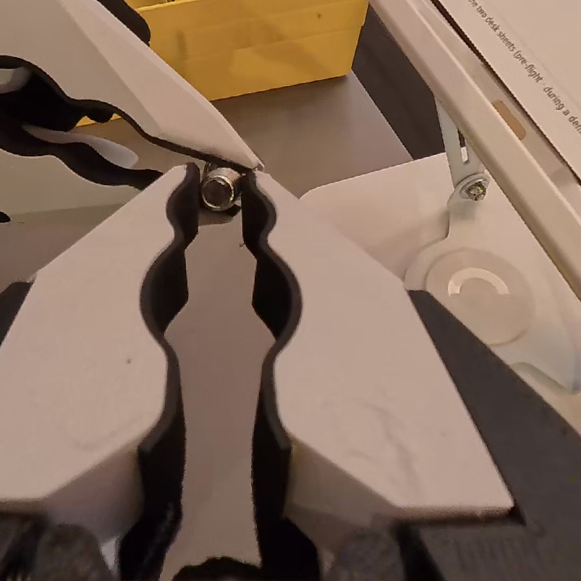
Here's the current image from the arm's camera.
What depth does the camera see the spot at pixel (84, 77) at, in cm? 13.8 cm
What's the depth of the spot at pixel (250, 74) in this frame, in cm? 43.6 cm
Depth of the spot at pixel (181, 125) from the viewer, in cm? 14.1 cm
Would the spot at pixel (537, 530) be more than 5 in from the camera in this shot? no
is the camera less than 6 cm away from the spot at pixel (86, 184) no
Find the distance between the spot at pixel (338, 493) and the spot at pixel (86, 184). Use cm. 10.9 cm
